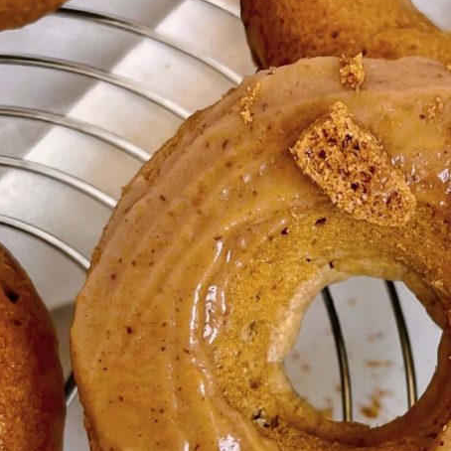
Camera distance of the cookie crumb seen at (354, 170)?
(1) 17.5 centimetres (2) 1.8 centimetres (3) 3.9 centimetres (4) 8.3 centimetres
(1) 17.5 centimetres
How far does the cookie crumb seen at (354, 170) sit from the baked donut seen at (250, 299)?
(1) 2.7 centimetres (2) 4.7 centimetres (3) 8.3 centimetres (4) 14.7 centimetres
(1) 2.7 centimetres
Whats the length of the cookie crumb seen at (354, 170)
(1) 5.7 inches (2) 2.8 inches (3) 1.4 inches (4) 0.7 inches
(4) 0.7 inches
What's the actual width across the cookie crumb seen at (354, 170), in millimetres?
10 millimetres
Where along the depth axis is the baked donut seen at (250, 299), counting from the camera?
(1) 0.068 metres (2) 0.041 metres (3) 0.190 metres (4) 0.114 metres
(3) 0.190 metres
